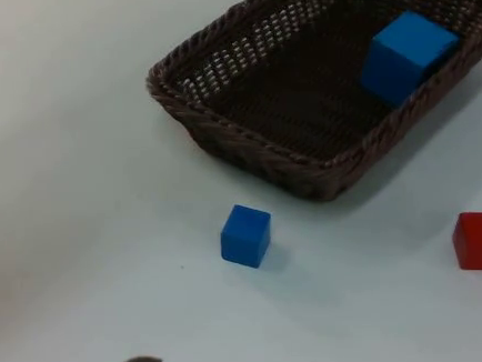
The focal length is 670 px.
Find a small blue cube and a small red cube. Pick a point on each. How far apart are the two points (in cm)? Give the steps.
Small blue cube: pixel (245, 234), depth ≈ 46.1 cm
Small red cube: pixel (481, 239), depth ≈ 45.3 cm
Difference across the image ≈ 15.5 cm
Depth difference = 46.1 - 45.3 = 0.8 cm
Straight-line distance = sqrt(difference across the image^2 + depth difference^2) = sqrt(15.5^2 + 0.8^2) = 15.5 cm
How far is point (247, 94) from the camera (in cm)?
59.1
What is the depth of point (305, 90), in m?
0.592
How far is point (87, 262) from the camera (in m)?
0.490
